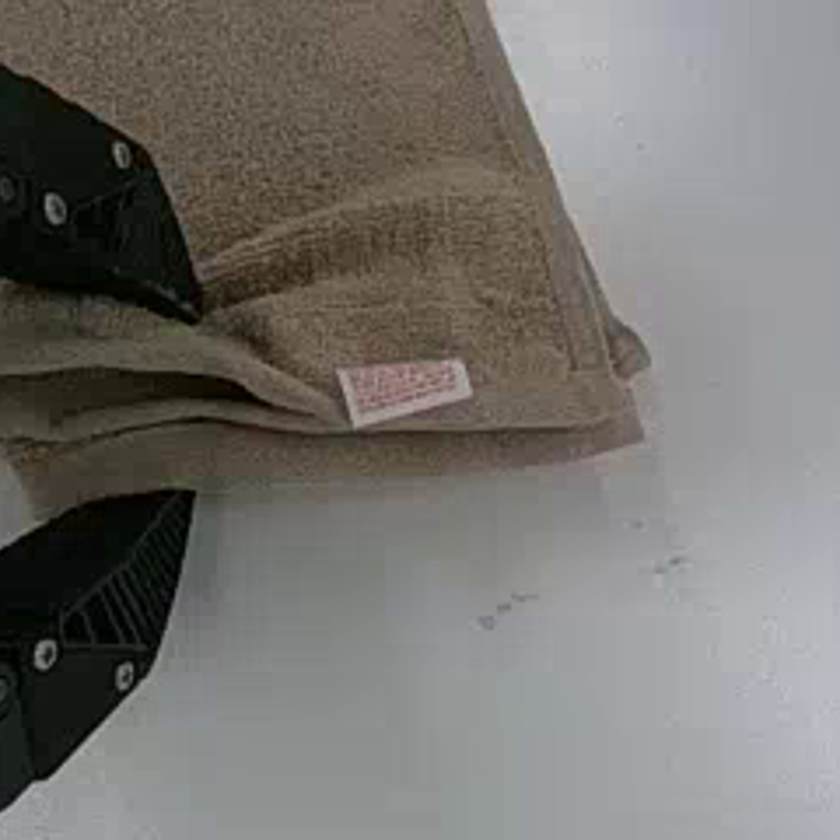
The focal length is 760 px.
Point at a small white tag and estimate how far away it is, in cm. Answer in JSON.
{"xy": [390, 393], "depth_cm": 18.6}
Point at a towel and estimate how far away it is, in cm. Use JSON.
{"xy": [411, 348], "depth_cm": 19.4}
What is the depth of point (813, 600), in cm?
22.0
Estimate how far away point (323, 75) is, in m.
0.23
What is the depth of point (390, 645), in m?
0.19
